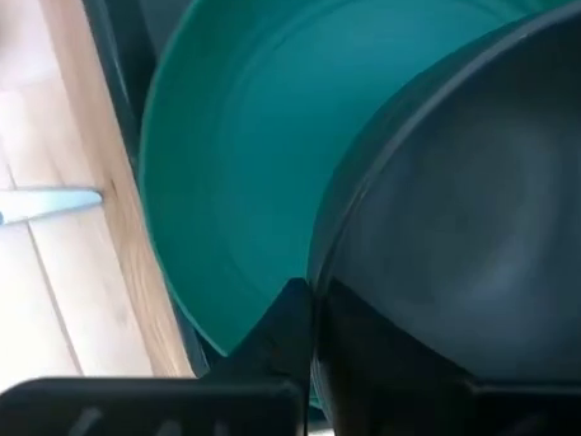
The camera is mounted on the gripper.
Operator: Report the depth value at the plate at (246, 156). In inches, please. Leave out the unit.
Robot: 8.5
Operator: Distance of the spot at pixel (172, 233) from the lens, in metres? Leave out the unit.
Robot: 0.204
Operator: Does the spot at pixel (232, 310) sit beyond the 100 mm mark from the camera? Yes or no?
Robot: yes
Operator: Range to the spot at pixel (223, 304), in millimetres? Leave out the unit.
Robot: 221
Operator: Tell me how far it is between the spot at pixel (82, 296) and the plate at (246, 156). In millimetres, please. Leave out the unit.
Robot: 132
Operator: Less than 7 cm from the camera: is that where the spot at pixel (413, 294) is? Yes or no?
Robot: no
